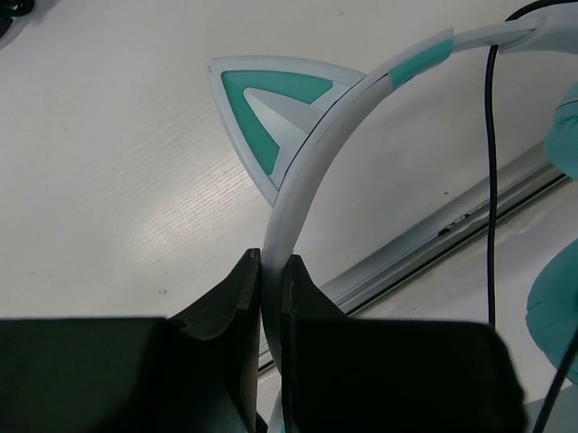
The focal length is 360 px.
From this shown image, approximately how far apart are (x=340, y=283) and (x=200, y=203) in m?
0.15

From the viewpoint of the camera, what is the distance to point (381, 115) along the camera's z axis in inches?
12.57

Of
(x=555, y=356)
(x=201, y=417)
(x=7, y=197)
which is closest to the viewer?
(x=201, y=417)

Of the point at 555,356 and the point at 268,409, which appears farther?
the point at 268,409

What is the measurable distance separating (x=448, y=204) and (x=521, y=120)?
9.8cm

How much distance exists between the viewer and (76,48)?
320 mm

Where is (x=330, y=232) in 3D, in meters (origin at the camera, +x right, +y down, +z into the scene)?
(0.040, 0.012, 0.336)

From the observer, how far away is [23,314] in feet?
1.17

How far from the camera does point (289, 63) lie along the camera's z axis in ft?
0.39

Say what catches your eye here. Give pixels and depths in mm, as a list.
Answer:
- pale headband [312, 144]: 117 mm

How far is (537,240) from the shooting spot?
0.32m

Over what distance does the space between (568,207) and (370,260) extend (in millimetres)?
184

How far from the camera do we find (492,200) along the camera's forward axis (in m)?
0.33

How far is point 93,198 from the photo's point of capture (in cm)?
33.8

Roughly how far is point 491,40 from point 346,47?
0.672ft

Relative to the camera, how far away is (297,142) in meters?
0.12

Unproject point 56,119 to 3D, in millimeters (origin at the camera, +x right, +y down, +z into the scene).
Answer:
(-218, -94, 329)

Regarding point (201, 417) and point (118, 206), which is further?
point (118, 206)
